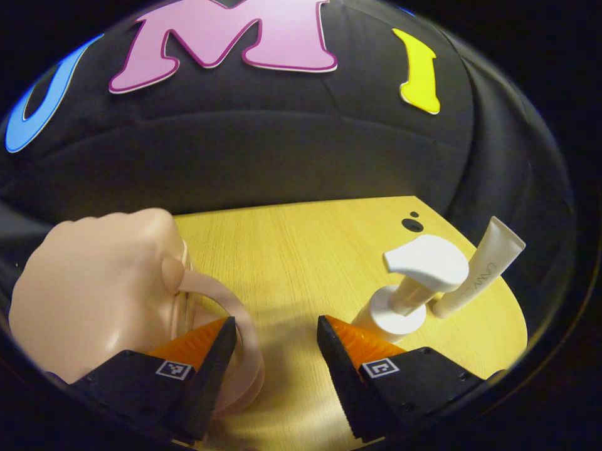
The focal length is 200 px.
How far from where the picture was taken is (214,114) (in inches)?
9.75

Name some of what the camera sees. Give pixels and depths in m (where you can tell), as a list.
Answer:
- pink suitcase (93, 294)
- desk (288, 262): 0.319 m

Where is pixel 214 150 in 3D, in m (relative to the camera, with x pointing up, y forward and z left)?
(0.147, 0.297, 0.144)

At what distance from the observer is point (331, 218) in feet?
1.396

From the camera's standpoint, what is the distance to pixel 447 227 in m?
0.435

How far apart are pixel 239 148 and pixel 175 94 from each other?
158 millimetres

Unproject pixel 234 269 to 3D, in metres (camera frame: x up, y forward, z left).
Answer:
(-0.079, 0.297, 0.104)

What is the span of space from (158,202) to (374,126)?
475mm

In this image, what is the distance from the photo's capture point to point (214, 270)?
0.289 metres

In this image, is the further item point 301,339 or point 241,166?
point 241,166

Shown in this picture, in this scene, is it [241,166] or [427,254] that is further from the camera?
[241,166]

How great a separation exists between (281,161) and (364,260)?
0.250 meters

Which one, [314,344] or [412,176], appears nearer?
[314,344]

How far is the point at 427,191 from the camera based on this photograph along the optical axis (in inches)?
21.00

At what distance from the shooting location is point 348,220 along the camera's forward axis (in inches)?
16.63

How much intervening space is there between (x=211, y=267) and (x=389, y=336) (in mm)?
276

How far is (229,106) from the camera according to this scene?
24.6 cm

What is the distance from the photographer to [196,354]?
0.072 meters
